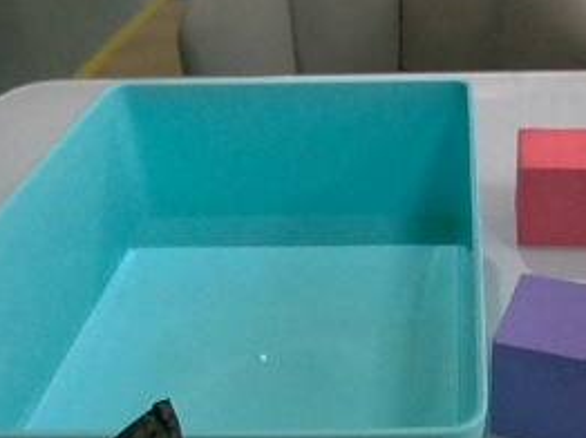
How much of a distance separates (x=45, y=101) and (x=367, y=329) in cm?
46.3

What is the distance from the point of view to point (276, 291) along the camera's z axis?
55.6 cm

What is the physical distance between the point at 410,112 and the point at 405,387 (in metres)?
0.188

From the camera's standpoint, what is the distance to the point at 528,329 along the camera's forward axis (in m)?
0.399

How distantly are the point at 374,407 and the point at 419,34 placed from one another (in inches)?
26.66

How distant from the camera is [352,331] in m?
0.513

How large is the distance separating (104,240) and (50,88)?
0.353m

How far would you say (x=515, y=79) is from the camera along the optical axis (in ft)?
2.679

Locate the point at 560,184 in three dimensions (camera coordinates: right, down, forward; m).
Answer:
(0.167, -0.022, 0.541)

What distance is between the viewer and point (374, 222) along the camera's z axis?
605 mm

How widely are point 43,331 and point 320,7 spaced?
65.4 cm

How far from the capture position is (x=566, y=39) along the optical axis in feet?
3.026

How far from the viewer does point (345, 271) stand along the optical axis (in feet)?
1.859

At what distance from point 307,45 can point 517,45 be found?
0.249 meters

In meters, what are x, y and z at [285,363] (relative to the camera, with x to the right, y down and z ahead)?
(-0.003, 0.079, 0.498)

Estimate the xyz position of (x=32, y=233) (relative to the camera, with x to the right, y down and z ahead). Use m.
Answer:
(-0.132, 0.007, 0.488)

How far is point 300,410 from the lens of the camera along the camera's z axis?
465 millimetres

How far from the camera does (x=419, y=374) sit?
476 millimetres
